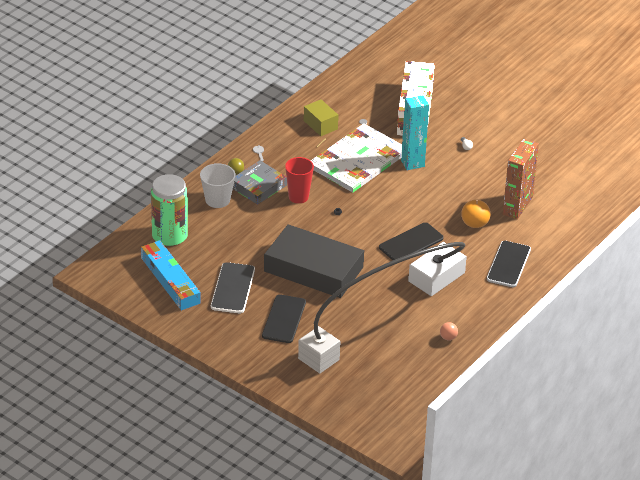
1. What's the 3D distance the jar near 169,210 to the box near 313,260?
0.35 metres
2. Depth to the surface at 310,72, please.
7.48 metres
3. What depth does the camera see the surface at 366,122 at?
5.78 metres
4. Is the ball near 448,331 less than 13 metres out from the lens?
Yes
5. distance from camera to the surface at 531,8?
6.16 metres
